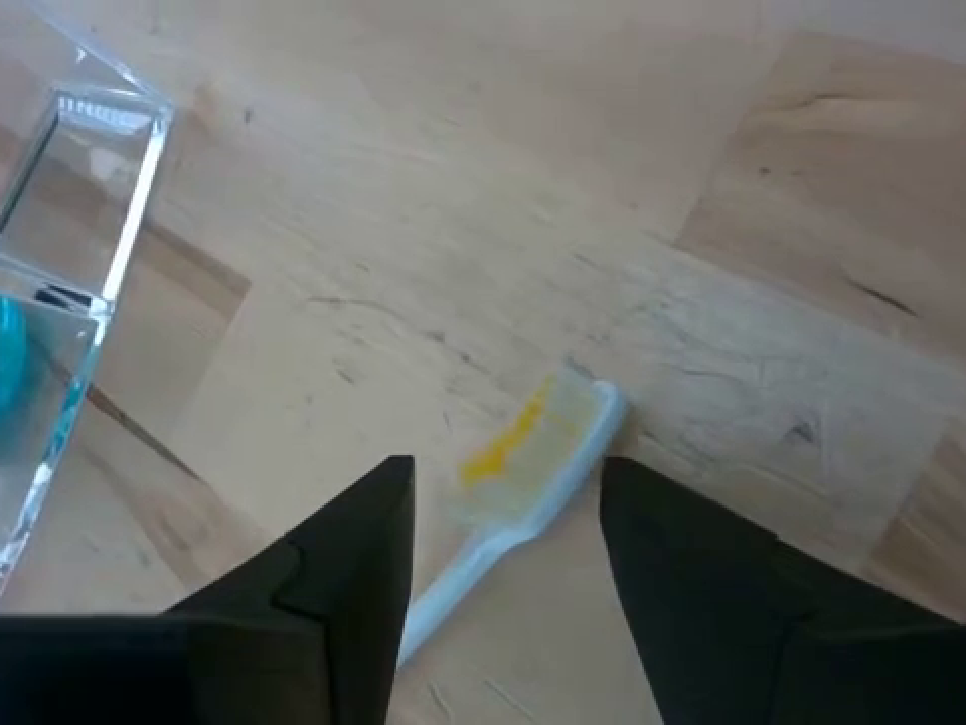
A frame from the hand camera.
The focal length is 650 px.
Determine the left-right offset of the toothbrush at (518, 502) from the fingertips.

right by 0.2 centimeters

